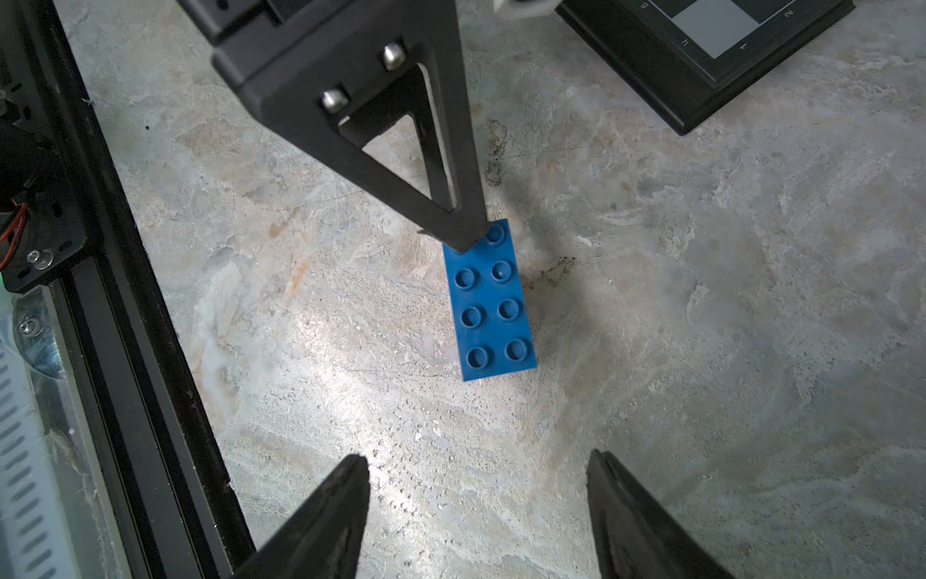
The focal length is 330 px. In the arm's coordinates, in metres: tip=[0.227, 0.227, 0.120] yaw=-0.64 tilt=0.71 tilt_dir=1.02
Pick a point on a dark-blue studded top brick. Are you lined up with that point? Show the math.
Dark-blue studded top brick: pixel (486, 294)
Spot straight below the gripper: (485, 418)
Gap right in the image ≈ 0.004 m
Gap up in the image ≈ 0.059 m
Image right, in the arm's axes = (cos(yaw), sin(yaw)) = (cos(-0.64), sin(-0.64)) = (0.802, -0.597)
Image up, in the arm's axes = (-sin(yaw), cos(yaw)) = (0.597, 0.802)
Move = gap right × image right + gap up × image up = 0.004 × (0.802, -0.597) + 0.059 × (0.597, 0.802) = (0.038, 0.045) m
New position = tip + move = (0.227, 0.227) + (0.038, 0.045) = (0.265, 0.272) m
Distance to move = √(0.038² + 0.045²) = 0.059 m
Lined up (within 0.02 m)? 0.059 ≥ 0.02, so no
